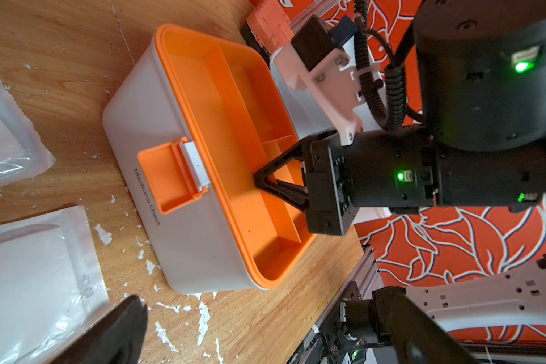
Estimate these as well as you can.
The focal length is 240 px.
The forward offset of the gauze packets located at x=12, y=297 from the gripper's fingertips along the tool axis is 5 centimetres.
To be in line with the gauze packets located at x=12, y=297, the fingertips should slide 18 centimetres left.
